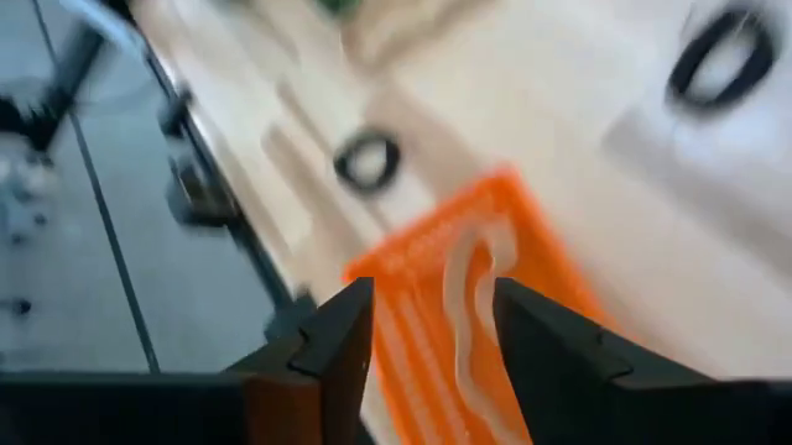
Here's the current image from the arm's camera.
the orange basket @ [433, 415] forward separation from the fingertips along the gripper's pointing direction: 0.072 meters
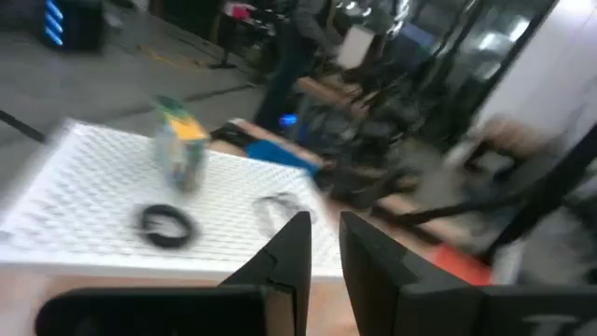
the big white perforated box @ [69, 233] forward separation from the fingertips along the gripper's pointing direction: 0.107 meters
